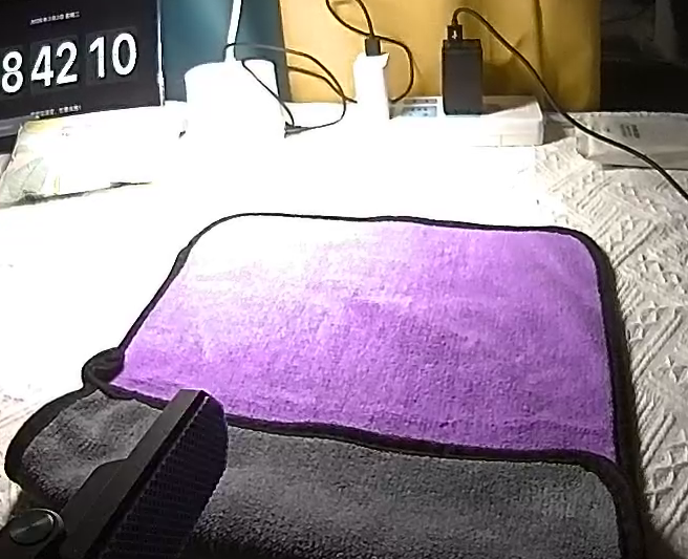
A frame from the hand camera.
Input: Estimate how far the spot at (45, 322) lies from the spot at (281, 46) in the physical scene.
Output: About 15.6 inches apart.
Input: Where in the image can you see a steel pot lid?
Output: I can't see the steel pot lid here.
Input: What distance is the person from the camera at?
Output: There isn't a person in this view.
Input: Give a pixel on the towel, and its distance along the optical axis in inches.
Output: (373, 331), 15.1 inches
